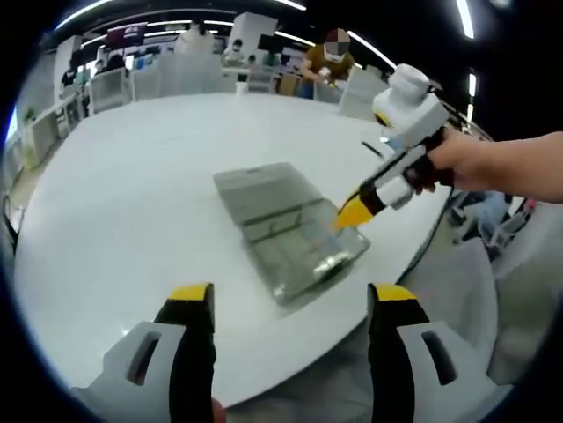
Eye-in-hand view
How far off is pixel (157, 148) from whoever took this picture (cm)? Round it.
Estimated at 38 cm.

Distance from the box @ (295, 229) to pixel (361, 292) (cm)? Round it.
Around 15 cm.

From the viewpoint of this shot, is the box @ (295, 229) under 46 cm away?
yes

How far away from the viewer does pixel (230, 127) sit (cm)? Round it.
I'd estimate 55 cm.

